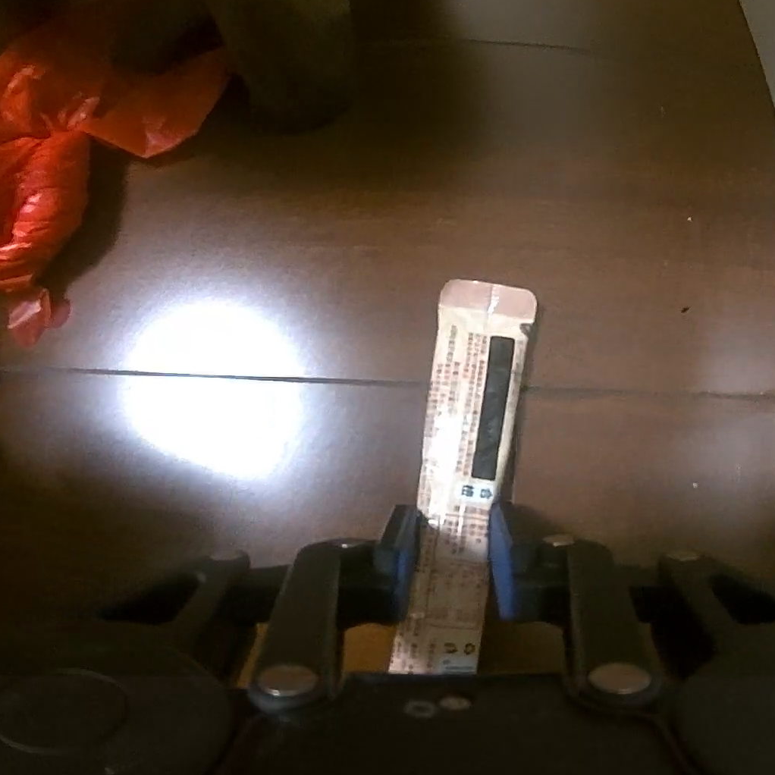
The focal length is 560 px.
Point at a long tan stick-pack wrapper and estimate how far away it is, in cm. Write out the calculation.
Location: (476, 400)
Endpoints: (419, 474), (503, 486)
Size in pixels = √((503 − 419)² + (486 − 474)²) = 85 px
Real size ≈ 2.5 cm
Depth = focal length × real size ÷ size in pixels = 560 × 2.5 ÷ 85 = 16.5 cm
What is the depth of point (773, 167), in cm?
19.6
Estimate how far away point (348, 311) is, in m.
0.188
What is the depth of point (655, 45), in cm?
20.7
